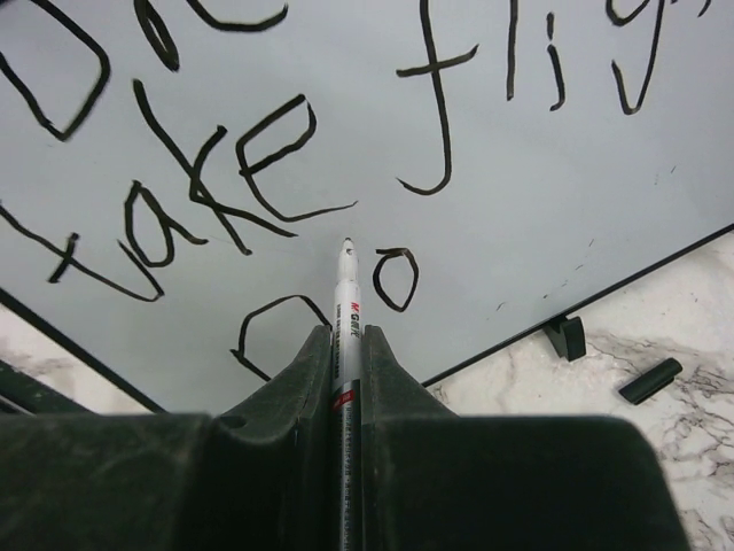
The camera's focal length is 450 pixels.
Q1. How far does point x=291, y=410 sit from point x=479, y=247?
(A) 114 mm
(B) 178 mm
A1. B

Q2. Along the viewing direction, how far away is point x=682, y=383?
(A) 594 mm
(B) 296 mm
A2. B

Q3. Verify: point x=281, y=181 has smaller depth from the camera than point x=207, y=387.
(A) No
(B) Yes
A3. B

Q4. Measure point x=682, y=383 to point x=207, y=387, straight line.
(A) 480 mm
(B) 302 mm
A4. B

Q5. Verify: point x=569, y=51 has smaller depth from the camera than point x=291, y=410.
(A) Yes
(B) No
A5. B

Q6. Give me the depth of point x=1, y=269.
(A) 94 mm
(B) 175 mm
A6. B

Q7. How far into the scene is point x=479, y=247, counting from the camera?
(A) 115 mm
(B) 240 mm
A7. B

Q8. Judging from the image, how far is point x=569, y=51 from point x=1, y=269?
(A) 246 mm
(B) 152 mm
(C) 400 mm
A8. A

